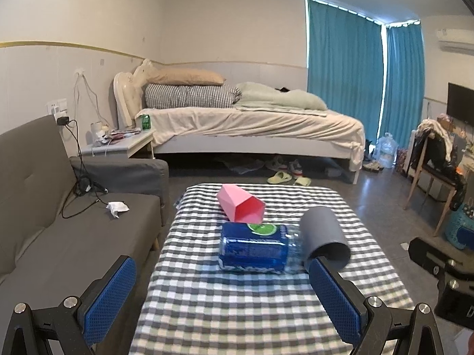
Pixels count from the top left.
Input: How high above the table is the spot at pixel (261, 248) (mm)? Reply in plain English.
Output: Its height is 54 mm.
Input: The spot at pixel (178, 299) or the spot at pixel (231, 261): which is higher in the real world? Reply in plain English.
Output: The spot at pixel (231, 261) is higher.
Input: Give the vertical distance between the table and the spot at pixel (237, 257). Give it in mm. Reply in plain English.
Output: Its height is 42 mm.
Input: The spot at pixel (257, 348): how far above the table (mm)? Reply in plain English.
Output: It's 0 mm up.
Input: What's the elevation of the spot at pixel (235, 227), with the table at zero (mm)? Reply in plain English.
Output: It's 65 mm up.
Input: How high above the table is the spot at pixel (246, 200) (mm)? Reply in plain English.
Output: Its height is 61 mm.
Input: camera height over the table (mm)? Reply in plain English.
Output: It's 236 mm up.
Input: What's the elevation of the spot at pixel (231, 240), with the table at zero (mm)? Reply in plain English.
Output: It's 60 mm up.
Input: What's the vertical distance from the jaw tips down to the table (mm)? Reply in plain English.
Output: I'd estimate 141 mm.
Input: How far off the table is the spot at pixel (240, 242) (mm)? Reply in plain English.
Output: It's 59 mm up.
